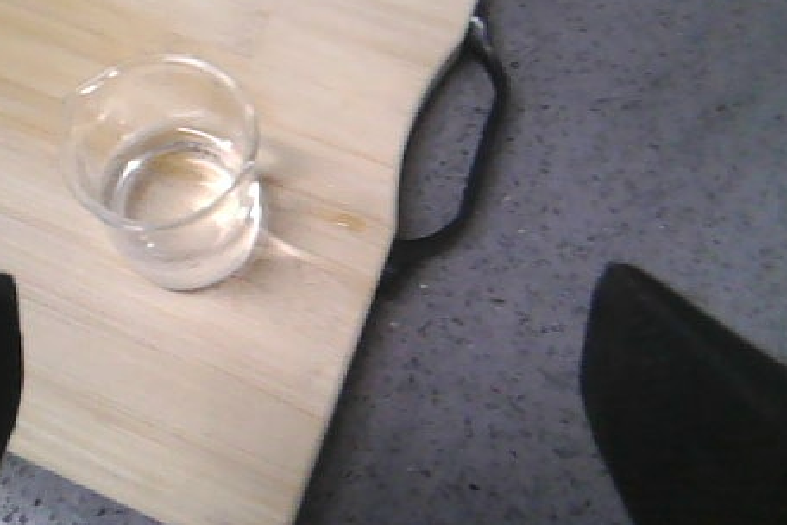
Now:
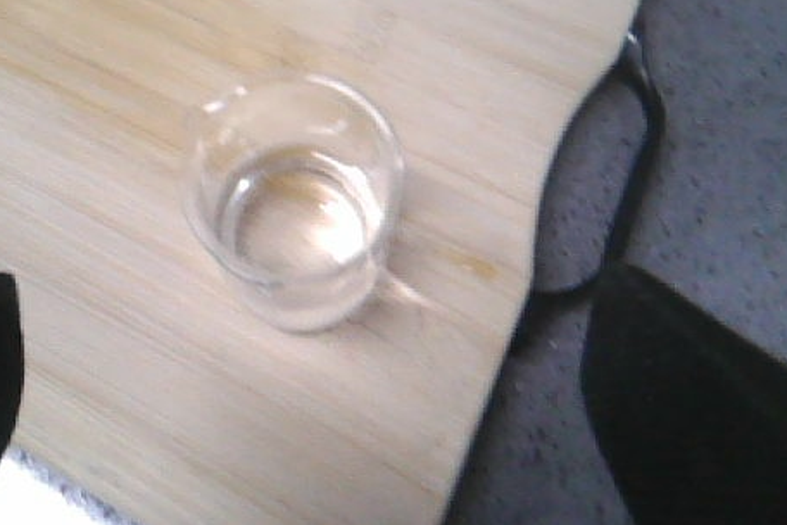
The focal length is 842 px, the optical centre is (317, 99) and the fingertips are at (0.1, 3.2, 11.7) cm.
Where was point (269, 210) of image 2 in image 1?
[157, 187]
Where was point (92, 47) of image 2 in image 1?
out of view
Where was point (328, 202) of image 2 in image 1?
[209, 175]
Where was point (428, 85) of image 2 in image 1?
[298, 70]
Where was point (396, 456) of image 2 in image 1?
[280, 388]
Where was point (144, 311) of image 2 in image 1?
[44, 285]
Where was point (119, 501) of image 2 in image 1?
[31, 453]
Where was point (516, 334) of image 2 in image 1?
[383, 274]
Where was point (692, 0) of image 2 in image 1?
out of view
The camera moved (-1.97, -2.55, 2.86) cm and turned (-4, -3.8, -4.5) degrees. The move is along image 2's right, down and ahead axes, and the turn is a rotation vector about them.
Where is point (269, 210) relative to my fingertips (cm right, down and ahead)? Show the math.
In image 1: (157, 187)
Lens distortion: small
Corrected for the turn = (157, 187) rotated by (4, 3.8, 4.5) degrees = (211, 117)
Parallax in y = 117 - 210 = -93 px
Pixels from centre = 117 - 99 = 18 px
Depth = (focal length * move down - pixels from centre * move ahead) / parallax = (842 * (-2.55) - 18 * 2.86) / (-93) = (-2147.1 - 51.48) / (-93) = -2198.58 / (-93) = 23.6 cm
Right of the camera = (x - centre x) * depth / focal length = (269 - 317) * 23.6 / 842 = -1.3 cm
Down from the camera = (y - centre y) * depth / focal length = (210 - 99) * 23.6 / 842 = 3.1 cm
Offset = (right, down, depth) - fingertips = (-1.3, 3.1, 23.6) - (0.1, 3.2, 11.7) = (-1.4, -0.1, 11.9) cm
Would closing now pinch that exact spot? no
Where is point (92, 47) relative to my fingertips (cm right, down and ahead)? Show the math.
In image 1: out of view, so can't triangulate
Estimated depth ~ 26.3 cm
Right of the camera = (x - centre x) * depth / focal length = (92 - 317) * 26.3 / 842 = -7.0 cm
Down from the camera = (y - centre y) * depth / focal length = (47 - 99) * 26.3 / 842 = -1.6 cm
Offset = (right, down, depth) - fingertips = (-7.0, -1.6, 26.3) - (0.1, 3.2, 11.7) = (-7.1, -4.8, 14.6) cm
Would closing now pinch that exact spot? no
